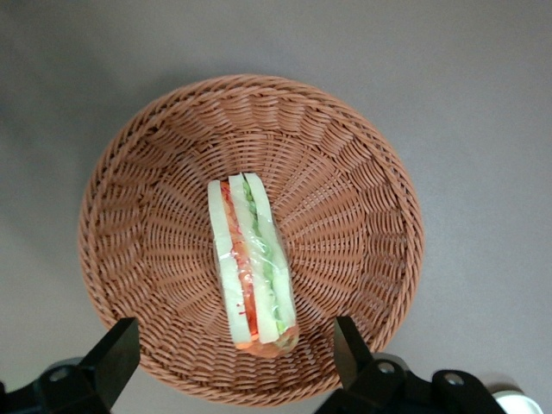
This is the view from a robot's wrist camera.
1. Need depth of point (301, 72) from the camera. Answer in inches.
11.9 in
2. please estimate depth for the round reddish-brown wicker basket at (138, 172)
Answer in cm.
29.3 cm
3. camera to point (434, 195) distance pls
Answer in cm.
32.3 cm
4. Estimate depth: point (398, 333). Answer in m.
0.354 m
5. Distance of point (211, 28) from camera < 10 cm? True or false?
false
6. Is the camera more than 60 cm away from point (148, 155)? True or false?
false
